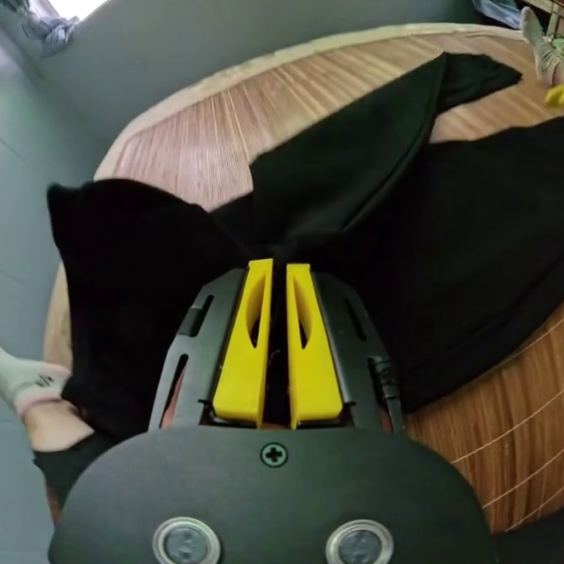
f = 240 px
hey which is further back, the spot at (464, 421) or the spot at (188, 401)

the spot at (464, 421)

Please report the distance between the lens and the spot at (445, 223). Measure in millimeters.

approx. 222mm

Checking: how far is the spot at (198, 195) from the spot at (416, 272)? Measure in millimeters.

approx. 354mm

